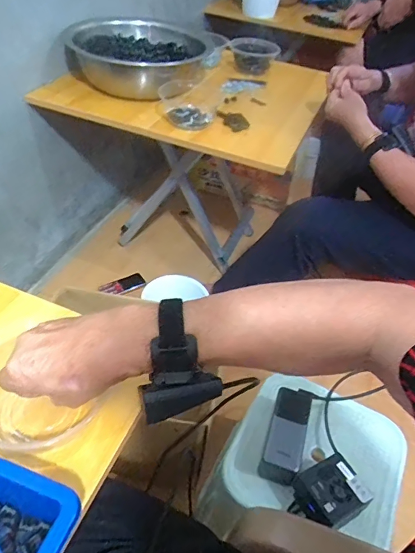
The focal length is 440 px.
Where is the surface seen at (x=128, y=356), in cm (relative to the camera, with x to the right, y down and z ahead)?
(-6.2, 6.3, 34.6)

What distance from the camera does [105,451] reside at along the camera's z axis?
0.41m

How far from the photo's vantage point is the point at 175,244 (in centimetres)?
142.8

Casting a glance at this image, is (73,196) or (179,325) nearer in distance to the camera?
(179,325)

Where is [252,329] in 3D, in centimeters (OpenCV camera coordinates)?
(3.4, 4.0, 33.5)

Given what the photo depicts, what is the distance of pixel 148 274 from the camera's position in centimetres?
135.2

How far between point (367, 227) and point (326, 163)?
52.3 cm

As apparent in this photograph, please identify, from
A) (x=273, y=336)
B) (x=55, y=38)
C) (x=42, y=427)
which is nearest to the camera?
(x=273, y=336)

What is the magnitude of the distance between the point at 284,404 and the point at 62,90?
849 mm

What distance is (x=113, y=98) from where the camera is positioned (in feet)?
3.38

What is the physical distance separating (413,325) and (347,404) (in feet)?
1.52

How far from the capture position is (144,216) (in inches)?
54.12

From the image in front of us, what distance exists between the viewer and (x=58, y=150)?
115.2cm

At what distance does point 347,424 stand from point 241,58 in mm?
1026

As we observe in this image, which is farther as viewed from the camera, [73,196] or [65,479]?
[73,196]

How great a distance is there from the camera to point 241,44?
4.009 feet

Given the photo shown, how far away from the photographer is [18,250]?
44.27 inches

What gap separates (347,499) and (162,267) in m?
0.90

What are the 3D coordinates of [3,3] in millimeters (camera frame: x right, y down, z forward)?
(-403, -540, 873)

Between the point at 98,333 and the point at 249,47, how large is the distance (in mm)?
1131

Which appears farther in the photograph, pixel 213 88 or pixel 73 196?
pixel 73 196

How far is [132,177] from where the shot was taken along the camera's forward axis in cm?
161.4

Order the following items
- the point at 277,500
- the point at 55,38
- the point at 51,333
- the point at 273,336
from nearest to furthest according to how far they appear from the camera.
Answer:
the point at 273,336 → the point at 51,333 → the point at 277,500 → the point at 55,38
